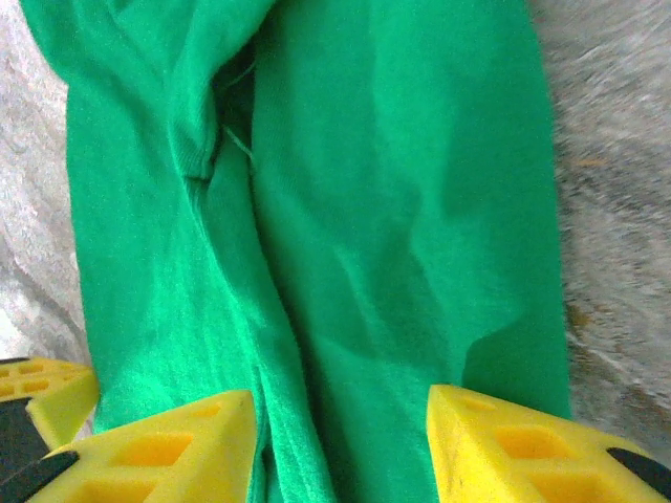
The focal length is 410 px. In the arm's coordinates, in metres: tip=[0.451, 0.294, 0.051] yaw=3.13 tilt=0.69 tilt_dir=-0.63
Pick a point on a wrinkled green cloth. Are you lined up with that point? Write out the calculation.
Wrinkled green cloth: at (397, 210)
Spot straight below the gripper: (385, 376)
Offset right in the image ≈ 0.004 m
Offset up in the image ≈ 0.045 m
Image right, in the arm's axes = (cos(yaw), sin(yaw)) = (cos(3.13), sin(3.13)) = (-1.000, 0.012)
Image up, in the arm's axes = (-sin(yaw), cos(yaw)) = (-0.012, -1.000)
Move = offset right × image right + offset up × image up = 0.004 × (-1.000, 0.012) + 0.045 × (-0.012, -1.000) = (-0.005, -0.045) m
Target = tip + move = (0.451, 0.294) + (-0.005, -0.045) = (0.446, 0.249) m
Distance to move = √((-0.005)² + (-0.045)²) = 0.045 m
Lined up (within 0.02 m)? 0.045 ≥ 0.02, so no
